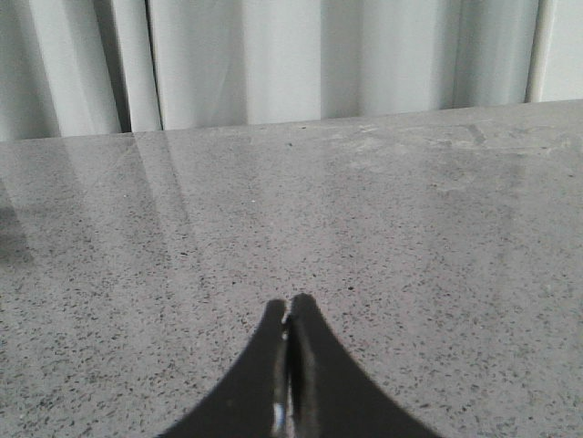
lens-to-spot at [550, 136] distance: 51.1 centimetres.
lens-to-spot at [38, 150] distance: 59.9 centimetres.
lens-to-spot at [272, 204] distance: 39.6 centimetres.
lens-to-spot at [59, 130] distance: 66.1 centimetres.
lens-to-spot at [344, 314] distance: 25.4 centimetres.
